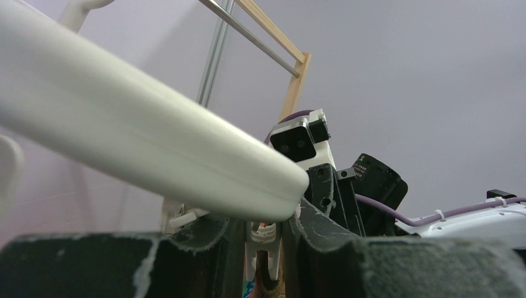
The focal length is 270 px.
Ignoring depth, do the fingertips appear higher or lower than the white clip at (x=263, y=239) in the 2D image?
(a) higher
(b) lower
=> a
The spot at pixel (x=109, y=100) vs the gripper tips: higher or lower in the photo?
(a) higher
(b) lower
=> a
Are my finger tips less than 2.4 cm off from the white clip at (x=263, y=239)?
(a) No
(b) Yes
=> a
